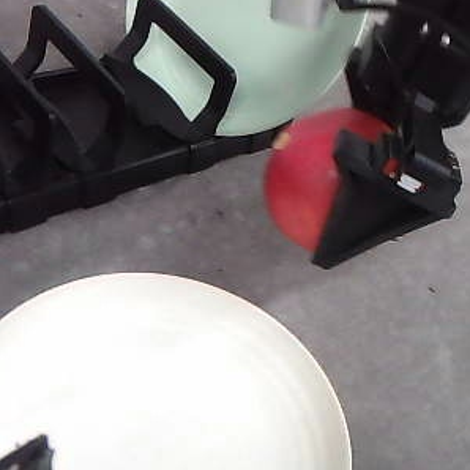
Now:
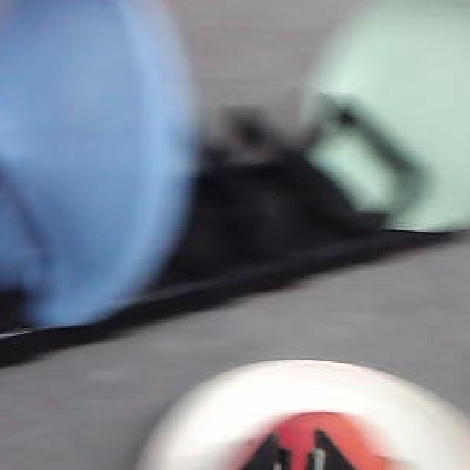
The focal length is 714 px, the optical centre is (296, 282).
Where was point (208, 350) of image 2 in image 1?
[16, 274]
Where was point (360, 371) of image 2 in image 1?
[177, 282]
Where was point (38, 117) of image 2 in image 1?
out of view
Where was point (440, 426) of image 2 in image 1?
[259, 329]
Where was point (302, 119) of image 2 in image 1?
[111, 21]
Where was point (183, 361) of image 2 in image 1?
out of view
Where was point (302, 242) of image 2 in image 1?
[112, 154]
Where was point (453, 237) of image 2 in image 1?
[274, 142]
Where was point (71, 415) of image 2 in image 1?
out of view
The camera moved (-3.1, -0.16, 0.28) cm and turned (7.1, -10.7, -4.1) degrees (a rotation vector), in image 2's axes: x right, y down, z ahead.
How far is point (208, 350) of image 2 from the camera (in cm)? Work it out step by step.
In image 1: (16, 274)
Lens distortion: small
Corrected for the turn = (16, 274) rotated by (-7.1, 10.7, 4.1) degrees = (158, 347)
Disparity in x = 158 - 208 = -50 px
Pixels from centre = 158 - 296 = -138 px
Depth = (focal length × move right - pixels from centre × move ahead) / disparity = (714 × (-3.1) - (-138) × 0.28) / (-50) = (-2213.4 - (-38.64)) / (-50) = -2174.76 / (-50) = 43.5 cm
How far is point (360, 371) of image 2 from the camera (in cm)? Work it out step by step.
In image 1: (177, 282)
Lens distortion: small
Corrected for the turn = (177, 282) rotated by (-7.1, 10.7, 4.1) degrees = (308, 367)
Disparity in x = 308 - 360 = -52 px
Pixels from centre = 308 - 296 = 12 px
Depth = (focal length × move right - pixels from centre × move ahead) / disparity = (714 × (-3.1) - 12 × 0.28) / (-52) = (-2213.4 - 3.36) / (-52) = -2216.76 / (-52) = 42.6 cm
